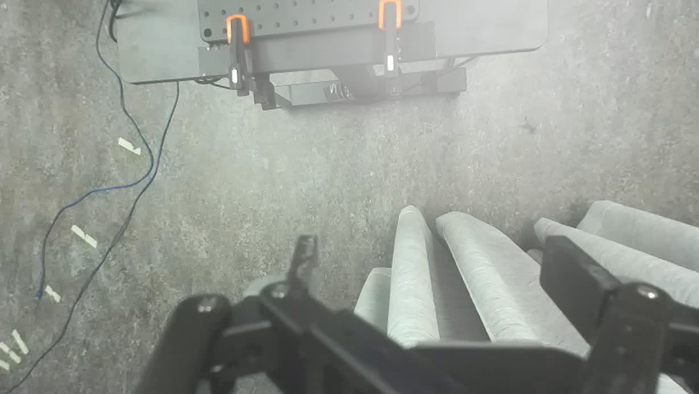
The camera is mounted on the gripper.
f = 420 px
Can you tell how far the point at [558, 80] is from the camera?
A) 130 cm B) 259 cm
A
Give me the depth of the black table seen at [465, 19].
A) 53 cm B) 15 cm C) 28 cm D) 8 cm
A
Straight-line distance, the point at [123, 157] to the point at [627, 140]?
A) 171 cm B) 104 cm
A
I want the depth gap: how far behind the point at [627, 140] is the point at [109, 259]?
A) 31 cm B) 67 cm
A
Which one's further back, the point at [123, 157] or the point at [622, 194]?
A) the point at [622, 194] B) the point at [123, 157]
B
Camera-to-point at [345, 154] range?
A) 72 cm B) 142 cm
B
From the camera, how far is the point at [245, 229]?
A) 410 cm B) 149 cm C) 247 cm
B
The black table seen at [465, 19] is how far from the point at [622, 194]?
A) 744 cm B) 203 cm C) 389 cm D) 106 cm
D
